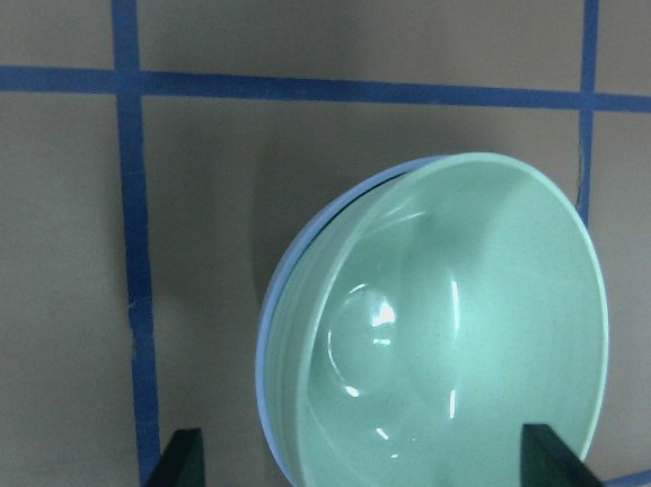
To grasp the green bowl near (439, 322), the jaws have to slide right.
The approach-axis offset between the TCP and the green bowl near (439, 322) is 0.106m.
The up/down move of the end effector in its own frame that lines it up with the green bowl near (439, 322) is 0.009m up.
